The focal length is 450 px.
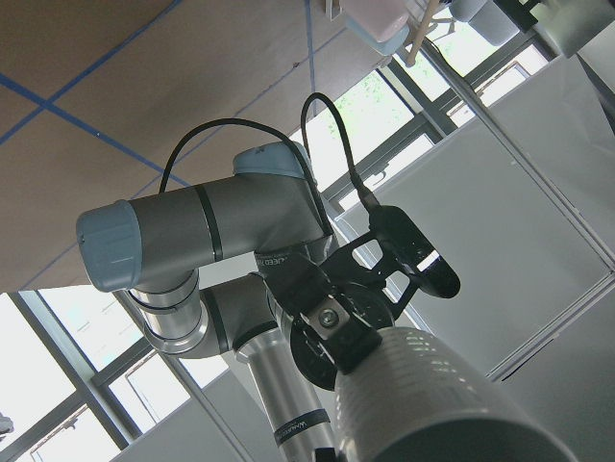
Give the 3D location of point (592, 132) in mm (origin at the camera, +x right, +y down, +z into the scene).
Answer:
(1710, -608, 2678)

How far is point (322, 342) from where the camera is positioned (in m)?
0.193

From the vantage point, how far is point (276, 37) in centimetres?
78.5

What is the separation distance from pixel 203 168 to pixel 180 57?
451 mm

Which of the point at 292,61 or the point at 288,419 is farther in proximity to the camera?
the point at 292,61

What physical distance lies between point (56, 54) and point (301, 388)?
1.724 feet

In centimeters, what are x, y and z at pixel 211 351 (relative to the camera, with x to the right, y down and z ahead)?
(-14.5, 17.8, 67.3)

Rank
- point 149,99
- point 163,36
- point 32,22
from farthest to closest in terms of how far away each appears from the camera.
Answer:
point 149,99 > point 163,36 > point 32,22

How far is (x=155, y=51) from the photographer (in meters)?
0.597

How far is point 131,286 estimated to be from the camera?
439 mm

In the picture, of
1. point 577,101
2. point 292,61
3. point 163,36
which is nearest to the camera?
point 163,36

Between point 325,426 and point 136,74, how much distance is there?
0.560 meters

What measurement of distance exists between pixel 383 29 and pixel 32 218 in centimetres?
63.3

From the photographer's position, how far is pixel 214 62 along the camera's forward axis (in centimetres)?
71.8

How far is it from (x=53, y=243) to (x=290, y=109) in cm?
63.1

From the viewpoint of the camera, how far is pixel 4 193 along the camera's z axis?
0.630m

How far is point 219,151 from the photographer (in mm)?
1057

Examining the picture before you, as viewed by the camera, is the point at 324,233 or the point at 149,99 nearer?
the point at 324,233

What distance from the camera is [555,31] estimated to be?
115.0 cm

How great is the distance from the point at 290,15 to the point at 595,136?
8.564 ft

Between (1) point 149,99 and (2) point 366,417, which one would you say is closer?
(2) point 366,417

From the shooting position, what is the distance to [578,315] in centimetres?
125.0

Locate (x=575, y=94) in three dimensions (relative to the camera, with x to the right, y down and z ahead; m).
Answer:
(1.610, -0.836, 2.684)
